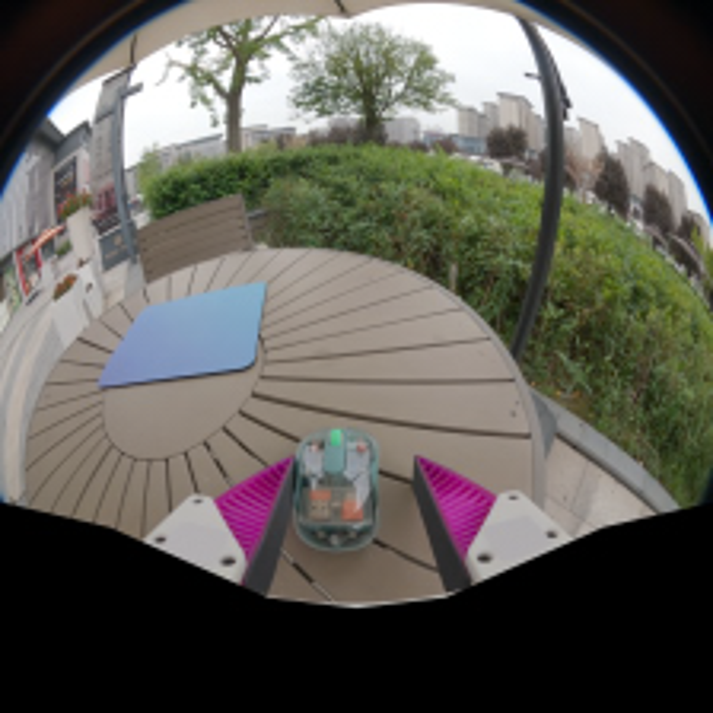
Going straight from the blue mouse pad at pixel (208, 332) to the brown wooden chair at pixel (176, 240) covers 82.4 cm.
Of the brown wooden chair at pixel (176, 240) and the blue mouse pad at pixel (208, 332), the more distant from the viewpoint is the brown wooden chair.
